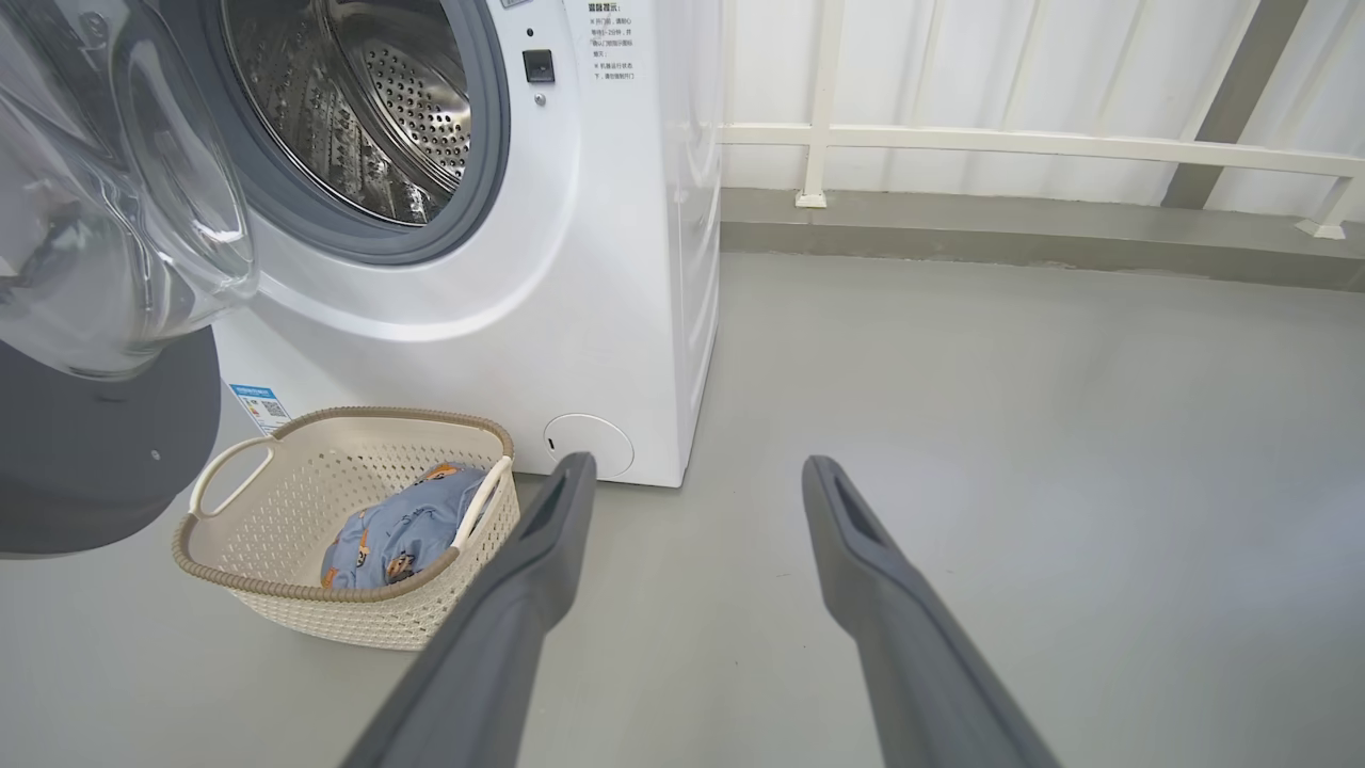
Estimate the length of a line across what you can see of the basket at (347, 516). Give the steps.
Real size ≈ 24.1 cm
Endpoints: (331, 639), (362, 407)
Size in the image = sqrt((362 - 331)^2 + (639 - 407)^2) = 234 px
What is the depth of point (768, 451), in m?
0.691
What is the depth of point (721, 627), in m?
0.508
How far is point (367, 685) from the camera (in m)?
0.475
